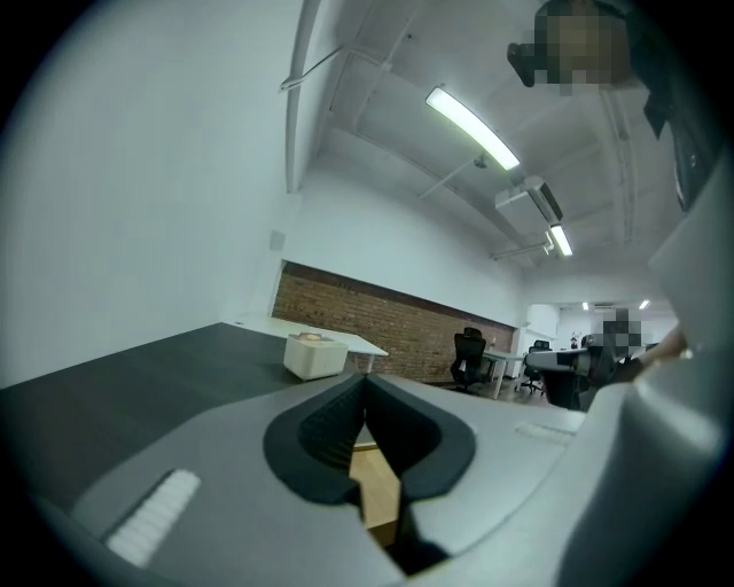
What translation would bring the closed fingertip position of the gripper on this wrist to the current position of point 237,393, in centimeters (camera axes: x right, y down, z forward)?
(-30.6, 18.4, 21.5)

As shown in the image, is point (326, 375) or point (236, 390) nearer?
point (236, 390)

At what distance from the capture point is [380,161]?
83.17 inches

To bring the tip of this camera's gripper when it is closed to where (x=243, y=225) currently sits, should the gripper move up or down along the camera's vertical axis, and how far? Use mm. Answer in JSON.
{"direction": "up", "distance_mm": 477}

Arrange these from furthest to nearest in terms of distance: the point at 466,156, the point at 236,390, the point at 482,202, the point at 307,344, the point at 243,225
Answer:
the point at 482,202 > the point at 466,156 > the point at 243,225 > the point at 307,344 > the point at 236,390

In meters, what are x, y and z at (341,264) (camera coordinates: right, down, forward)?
(-0.275, -0.359, 2.081)

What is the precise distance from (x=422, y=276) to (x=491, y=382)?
2892 mm

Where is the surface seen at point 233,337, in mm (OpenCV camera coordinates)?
(-620, 210, 702)

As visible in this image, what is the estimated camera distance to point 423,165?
84.15 inches

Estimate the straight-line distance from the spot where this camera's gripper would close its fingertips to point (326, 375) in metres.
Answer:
0.522

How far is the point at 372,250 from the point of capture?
2.235 meters

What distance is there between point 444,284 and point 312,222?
7.100ft

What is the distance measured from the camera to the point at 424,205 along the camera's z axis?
2.615m

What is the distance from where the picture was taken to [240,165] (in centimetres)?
60.9

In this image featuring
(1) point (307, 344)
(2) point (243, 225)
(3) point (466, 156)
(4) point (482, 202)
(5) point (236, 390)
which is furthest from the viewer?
(4) point (482, 202)

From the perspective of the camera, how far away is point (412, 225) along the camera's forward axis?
2.492 meters

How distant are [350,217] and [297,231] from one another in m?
0.697

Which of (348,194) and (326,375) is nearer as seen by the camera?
(326,375)

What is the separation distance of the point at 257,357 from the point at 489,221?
3.798 metres

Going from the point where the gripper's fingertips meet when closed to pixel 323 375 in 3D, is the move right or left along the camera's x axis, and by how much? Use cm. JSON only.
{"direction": "left", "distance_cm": 14.2}

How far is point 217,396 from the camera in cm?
28.2

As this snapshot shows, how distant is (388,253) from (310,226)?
3.511 feet

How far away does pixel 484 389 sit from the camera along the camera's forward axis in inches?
101.48

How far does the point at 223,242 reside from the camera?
72.5cm

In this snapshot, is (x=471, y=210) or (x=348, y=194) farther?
(x=471, y=210)

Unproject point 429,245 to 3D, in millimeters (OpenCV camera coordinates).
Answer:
(1033, -755, 2590)

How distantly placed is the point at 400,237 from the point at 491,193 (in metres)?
1.743
